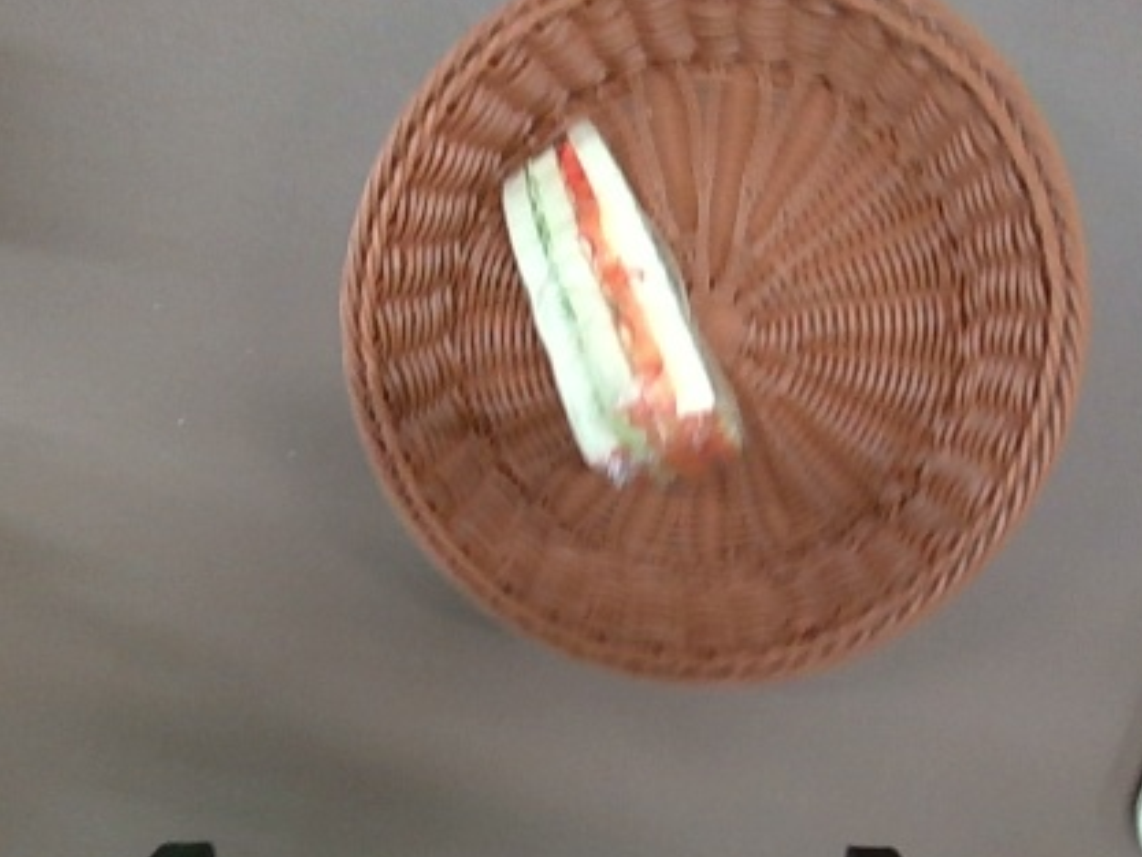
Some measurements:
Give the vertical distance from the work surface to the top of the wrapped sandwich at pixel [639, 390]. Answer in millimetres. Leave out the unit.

131

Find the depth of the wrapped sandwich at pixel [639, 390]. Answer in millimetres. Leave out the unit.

356

